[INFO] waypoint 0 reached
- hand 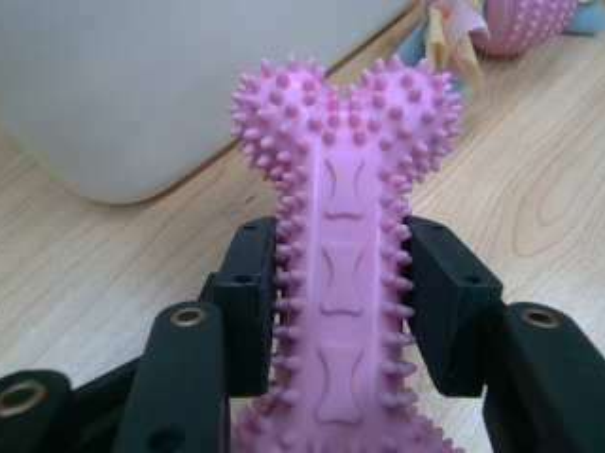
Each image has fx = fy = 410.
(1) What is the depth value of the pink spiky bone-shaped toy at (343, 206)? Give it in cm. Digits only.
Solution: 8.9
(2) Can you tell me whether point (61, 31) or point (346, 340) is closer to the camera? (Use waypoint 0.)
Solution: point (346, 340)
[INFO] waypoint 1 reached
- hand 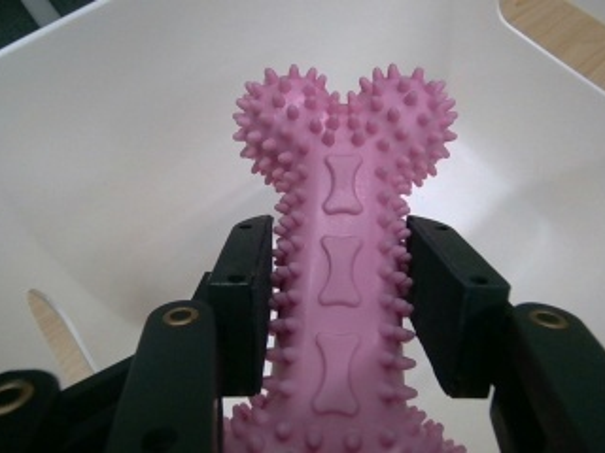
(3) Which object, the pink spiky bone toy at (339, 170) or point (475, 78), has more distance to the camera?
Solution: point (475, 78)
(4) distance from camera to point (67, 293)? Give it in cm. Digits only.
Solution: 16.5
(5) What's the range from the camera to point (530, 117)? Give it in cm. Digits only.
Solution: 23.5
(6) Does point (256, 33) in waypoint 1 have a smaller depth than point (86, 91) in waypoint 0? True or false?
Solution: False
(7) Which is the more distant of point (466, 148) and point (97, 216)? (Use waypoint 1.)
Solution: point (466, 148)
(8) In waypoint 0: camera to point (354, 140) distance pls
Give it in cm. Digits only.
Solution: 9.3
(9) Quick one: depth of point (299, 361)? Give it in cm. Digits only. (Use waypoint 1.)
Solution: 7.0
